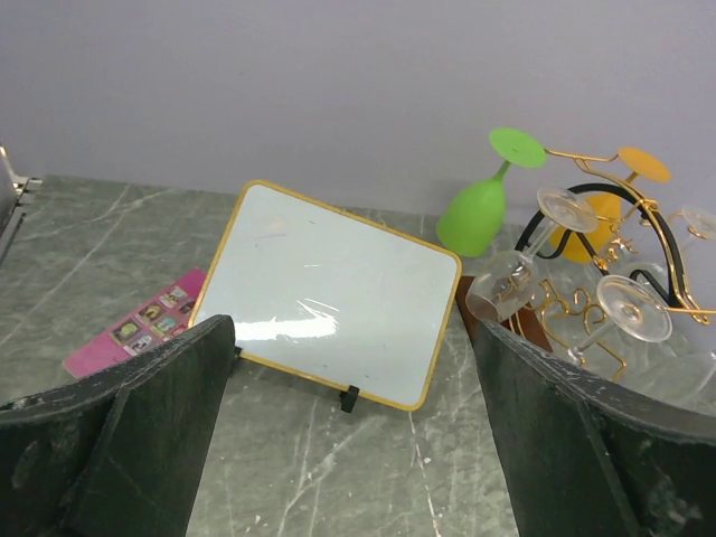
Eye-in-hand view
Input: Tell me which of point (543, 421) and point (416, 262) sits nearer to the lens. Tell me briefly.
Output: Going with point (543, 421).
Input: ok so point (242, 501) and point (531, 58), which one is further away from the camera in this shot
Tell me briefly.
Output: My answer is point (531, 58).
Input: How far is point (231, 431) from me, looking through this camera, in inches? Tell me briefly.
Output: 19.1 inches or so.
Input: Between point (189, 474) and point (686, 257), what's closest to the camera? Tell me briefly.
Output: Point (189, 474) is closer to the camera.
Input: How far is point (543, 421) to point (242, 501), in inches? Tell me briefly.
Output: Approximately 17.1 inches.
